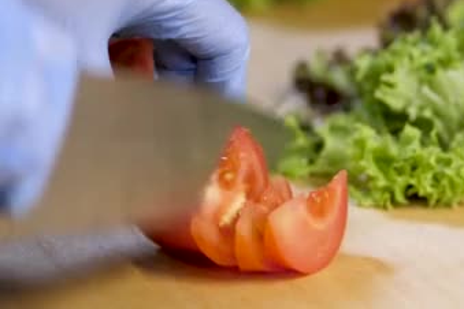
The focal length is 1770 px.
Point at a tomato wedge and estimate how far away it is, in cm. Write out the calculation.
Pixel: (229, 197)
Edges: (208, 257), (249, 133)
Apparent span = sqrt((249 - 208)**2 + (257 - 133)**2) = 131 px
True span ~ 4.8 cm
Depth = focal length * true span / apparent span = 1770 * 4.8 / 131 = 64.9 cm
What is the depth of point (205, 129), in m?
0.63
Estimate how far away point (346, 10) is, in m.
0.97
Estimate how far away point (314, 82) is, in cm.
79.8
